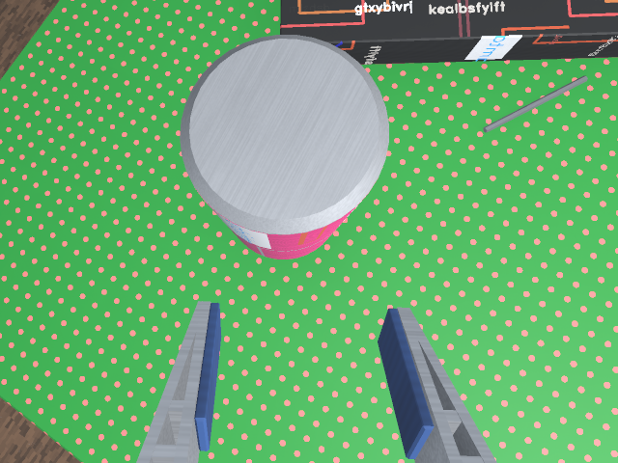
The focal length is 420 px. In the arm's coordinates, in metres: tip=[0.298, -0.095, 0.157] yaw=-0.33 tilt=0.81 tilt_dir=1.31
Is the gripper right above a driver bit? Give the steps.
Driver bit: pixel (535, 104)
Where the gripper would land if lowered vertically: (291, 303)
Gap right in the image: about 0.138 m
Gap up in the image: about 0.119 m
Image right, in the arm's axes = (cos(yaw), sin(yaw)) = (cos(-0.33), sin(-0.33)) = (0.946, -0.324)
Image up, in the arm's axes = (-sin(yaw), cos(yaw)) = (0.324, 0.946)
Move = gap right * image right + gap up * image up = 0.138 * (0.946, -0.324) + 0.119 * (0.324, 0.946) = (0.169, 0.068) m
Goal = tip + move = (0.298, -0.095) + (0.169, 0.068) = (0.467, -0.027) m
Length of the move = sqrt(0.169^2 + 0.068^2) = 0.182 m
Lined up (within 0.02 m)? 0.182 >= 0.02, so no
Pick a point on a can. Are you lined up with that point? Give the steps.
Can: pixel (284, 141)
Where the gripper would land if lowered vertically: (291, 303)
Gap right in the image: about -0.005 m
Gap up in the image: about 0.053 m
Image right, in the arm's axes = (cos(yaw), sin(yaw)) = (cos(-0.33), sin(-0.33)) = (0.946, -0.324)
Image up, in the arm's axes = (-sin(yaw), cos(yaw)) = (0.324, 0.946)
Move = gap right * image right + gap up * image up = -0.005 * (0.946, -0.324) + 0.053 * (0.324, 0.946) = (0.012, 0.052) m
Goal = tip + move = (0.298, -0.095) + (0.012, 0.052) = (0.310, -0.043) m
Length of the move = sqrt(0.012^2 + 0.052^2) = 0.053 m
Lined up (within 0.02 m)? 0.053 >= 0.02, so no
